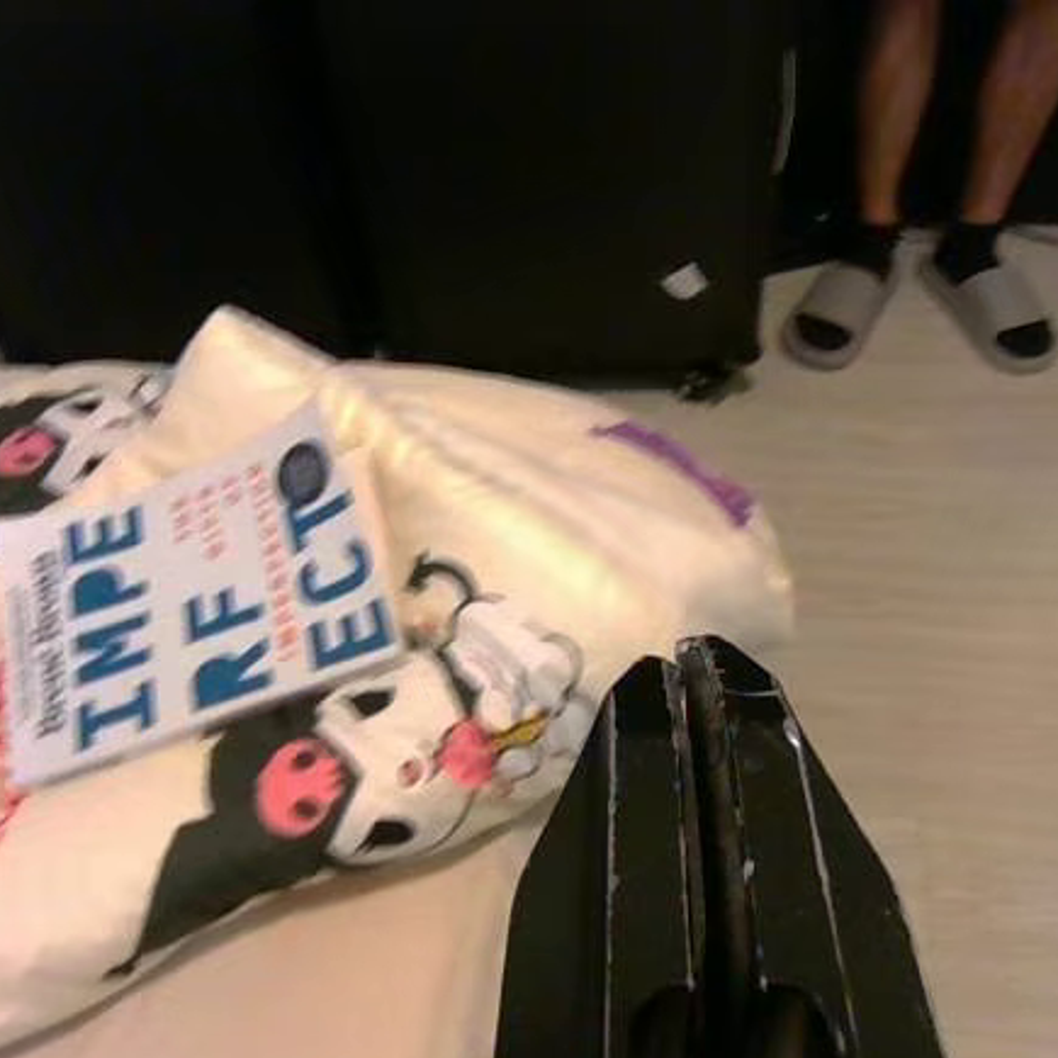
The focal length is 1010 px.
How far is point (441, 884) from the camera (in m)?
0.463
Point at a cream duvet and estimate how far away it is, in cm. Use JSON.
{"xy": [560, 509], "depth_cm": 49.8}
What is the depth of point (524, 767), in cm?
44.1
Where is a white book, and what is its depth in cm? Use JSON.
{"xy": [181, 628], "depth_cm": 46.2}
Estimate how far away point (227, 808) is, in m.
0.410
